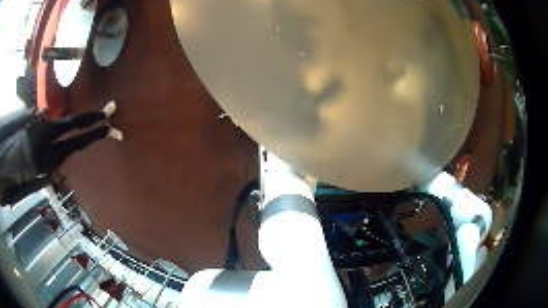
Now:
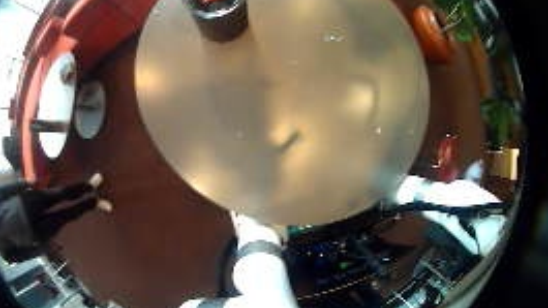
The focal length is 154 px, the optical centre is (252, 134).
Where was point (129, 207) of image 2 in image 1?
[141, 139]
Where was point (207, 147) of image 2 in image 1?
[252, 66]
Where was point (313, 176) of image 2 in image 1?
[367, 134]
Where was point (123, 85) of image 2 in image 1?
[146, 14]
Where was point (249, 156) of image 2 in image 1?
[303, 88]
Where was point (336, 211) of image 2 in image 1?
[374, 181]
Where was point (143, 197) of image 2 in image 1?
[156, 130]
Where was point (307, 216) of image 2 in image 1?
[345, 178]
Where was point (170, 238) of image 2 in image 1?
[176, 174]
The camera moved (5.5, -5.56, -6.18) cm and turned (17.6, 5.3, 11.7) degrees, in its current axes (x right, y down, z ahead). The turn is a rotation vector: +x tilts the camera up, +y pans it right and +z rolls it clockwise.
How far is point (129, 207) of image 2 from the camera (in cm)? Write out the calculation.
Match in image 1: (141, 139)
Lens distortion: too large to triangulate
Depth ≈ 109.5 cm
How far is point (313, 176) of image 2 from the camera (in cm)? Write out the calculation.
Match in image 1: (367, 134)
Lens distortion: too large to triangulate
Depth ≈ 31.0 cm
